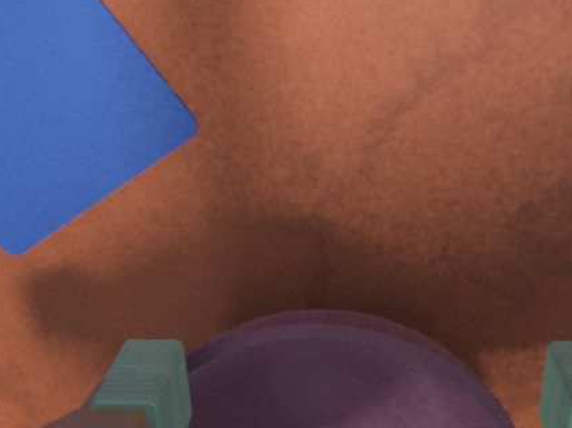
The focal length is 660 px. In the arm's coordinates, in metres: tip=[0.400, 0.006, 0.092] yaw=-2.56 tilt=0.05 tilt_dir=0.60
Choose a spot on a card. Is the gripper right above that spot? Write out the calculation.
Card: at (6, 49)
Spot straight below the gripper: (369, 328)
Gap right in the picture ≈ -0.069 m
Gap up in the picture ≈ 0.053 m
Picture right, in the arm's axes = (cos(yaw), sin(yaw)) = (cos(-2.56), sin(-2.56)) = (-0.836, -0.549)
Picture up, in the arm's axes = (-sin(yaw), cos(yaw)) = (0.549, -0.836)
Move = gap right × picture right + gap up × picture up = -0.069 × (-0.836, -0.549) + 0.053 × (0.549, -0.836) = (0.087, -0.006) m
Goal = tip + move = (0.400, 0.006) + (0.087, -0.006) = (0.487, 0.000) m
Distance to move = √(0.087² + (-0.006)²) = 0.087 m
Lined up (within 0.02 m)? 0.087 ≥ 0.02, so no
